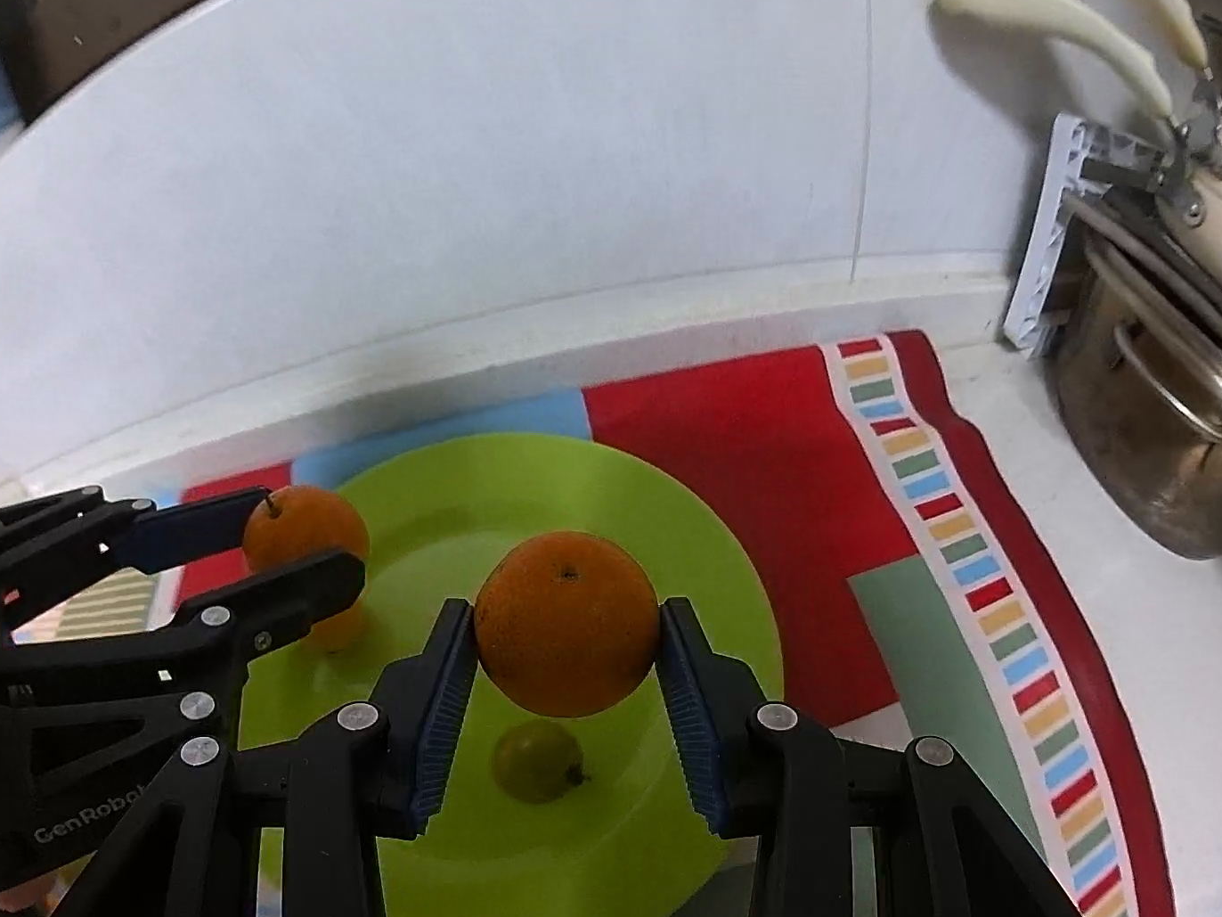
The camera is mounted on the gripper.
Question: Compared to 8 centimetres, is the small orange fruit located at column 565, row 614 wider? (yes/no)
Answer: no

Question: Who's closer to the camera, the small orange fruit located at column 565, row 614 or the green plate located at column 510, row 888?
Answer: small orange fruit

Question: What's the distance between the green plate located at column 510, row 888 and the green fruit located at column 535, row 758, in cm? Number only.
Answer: 4.5

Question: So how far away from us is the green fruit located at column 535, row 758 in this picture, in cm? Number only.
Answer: 14.3

